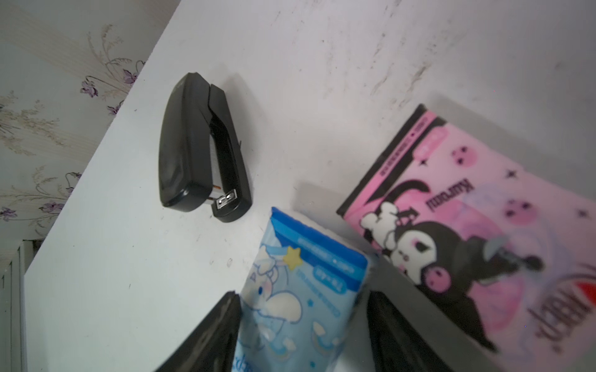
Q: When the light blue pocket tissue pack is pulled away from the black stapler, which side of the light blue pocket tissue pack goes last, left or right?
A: Left.
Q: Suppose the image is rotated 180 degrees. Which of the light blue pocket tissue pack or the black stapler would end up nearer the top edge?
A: The light blue pocket tissue pack.
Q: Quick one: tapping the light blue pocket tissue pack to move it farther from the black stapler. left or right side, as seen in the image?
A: Left.
